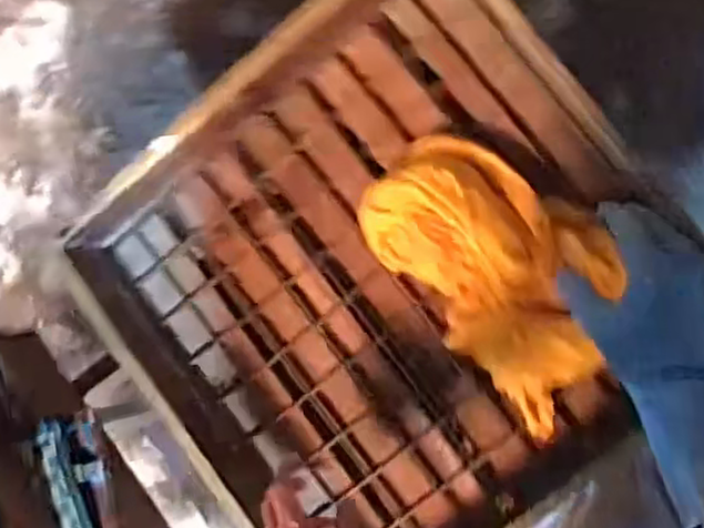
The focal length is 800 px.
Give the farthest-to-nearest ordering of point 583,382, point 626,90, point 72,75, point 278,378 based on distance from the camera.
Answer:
point 72,75 > point 626,90 > point 278,378 > point 583,382

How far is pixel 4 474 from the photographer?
3.259 ft

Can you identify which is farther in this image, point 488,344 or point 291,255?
point 291,255

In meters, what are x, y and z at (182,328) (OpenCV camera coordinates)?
(-0.192, 0.078, 0.964)

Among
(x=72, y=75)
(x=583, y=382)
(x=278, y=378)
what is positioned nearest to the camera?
(x=583, y=382)

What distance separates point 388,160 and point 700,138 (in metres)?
0.754

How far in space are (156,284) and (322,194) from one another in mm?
226

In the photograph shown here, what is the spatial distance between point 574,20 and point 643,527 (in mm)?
1284

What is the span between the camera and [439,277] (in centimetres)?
84.2

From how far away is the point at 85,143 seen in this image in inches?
69.66

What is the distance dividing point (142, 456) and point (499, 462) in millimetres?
1043

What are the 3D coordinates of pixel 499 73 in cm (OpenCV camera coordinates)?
(16.2, -20.3, 85.8)

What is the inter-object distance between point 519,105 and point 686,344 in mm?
339

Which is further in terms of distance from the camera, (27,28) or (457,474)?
(27,28)

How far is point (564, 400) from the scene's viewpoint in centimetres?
82.0

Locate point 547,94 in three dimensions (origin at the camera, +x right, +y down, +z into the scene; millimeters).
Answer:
(210, -178, 841)

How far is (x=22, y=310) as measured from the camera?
5.967ft

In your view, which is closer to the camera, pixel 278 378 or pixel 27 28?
pixel 278 378

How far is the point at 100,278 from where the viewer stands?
96.7 centimetres

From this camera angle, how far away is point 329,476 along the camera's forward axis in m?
0.902

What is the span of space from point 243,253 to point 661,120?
907 millimetres

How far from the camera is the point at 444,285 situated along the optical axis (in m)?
0.841

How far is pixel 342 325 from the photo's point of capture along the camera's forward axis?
0.908 meters
